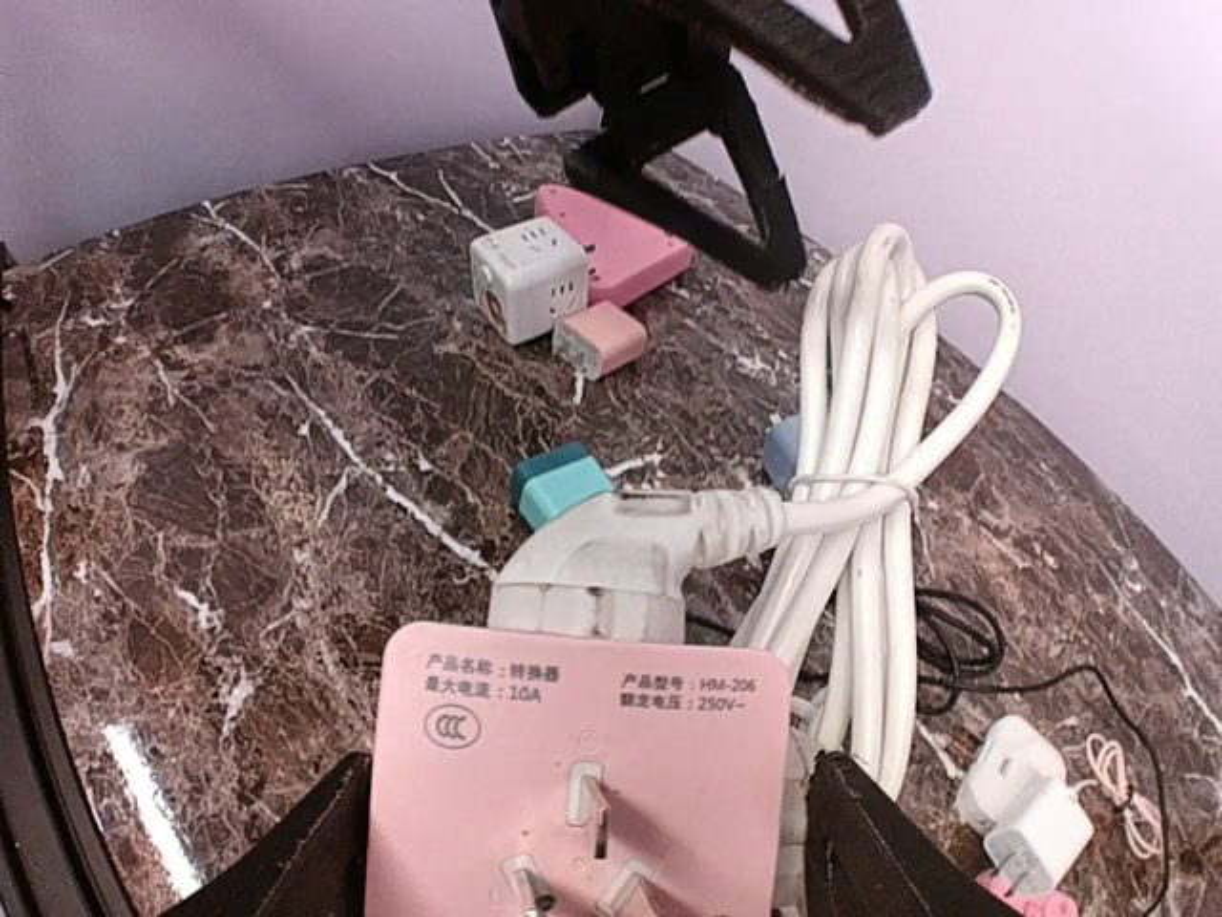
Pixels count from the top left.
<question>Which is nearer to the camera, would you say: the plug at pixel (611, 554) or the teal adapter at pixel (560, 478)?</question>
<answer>The plug is nearer the lens.</answer>
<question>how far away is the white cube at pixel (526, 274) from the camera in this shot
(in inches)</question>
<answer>I'd estimate 14.6 in.</answer>
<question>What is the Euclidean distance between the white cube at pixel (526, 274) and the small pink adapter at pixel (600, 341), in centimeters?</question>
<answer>I'd say 6.0 cm.</answer>
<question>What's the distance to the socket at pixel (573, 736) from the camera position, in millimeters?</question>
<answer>Approximately 82 mm.</answer>
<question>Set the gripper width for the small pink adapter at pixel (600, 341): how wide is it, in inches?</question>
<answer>Somewhere near 2.1 in.</answer>
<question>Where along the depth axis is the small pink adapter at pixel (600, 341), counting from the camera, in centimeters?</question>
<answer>Depth: 39.0 cm.</answer>
